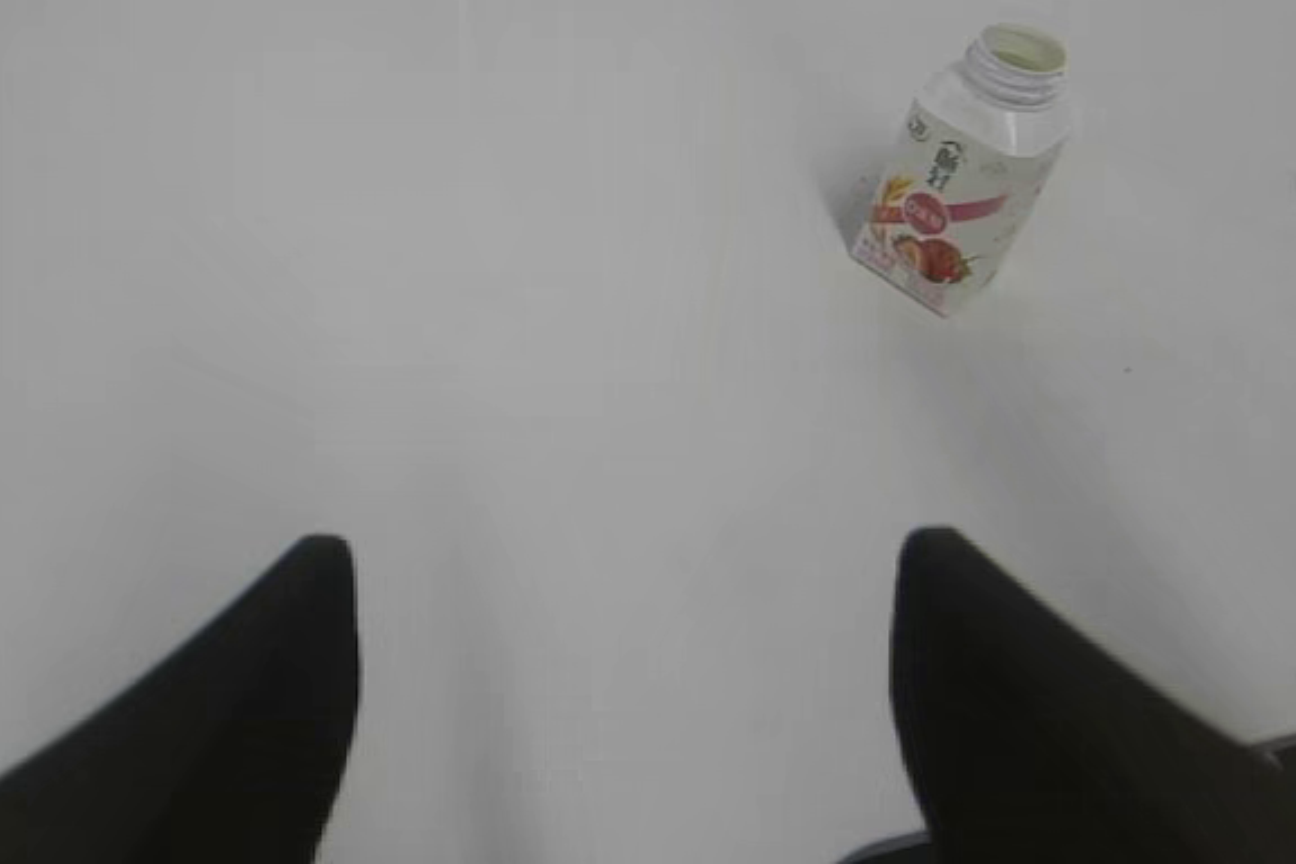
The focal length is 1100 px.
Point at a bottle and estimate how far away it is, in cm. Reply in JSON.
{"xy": [991, 122], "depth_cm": 41.0}
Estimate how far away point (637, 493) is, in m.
0.413
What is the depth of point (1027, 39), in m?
0.415
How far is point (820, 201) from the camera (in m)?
0.528
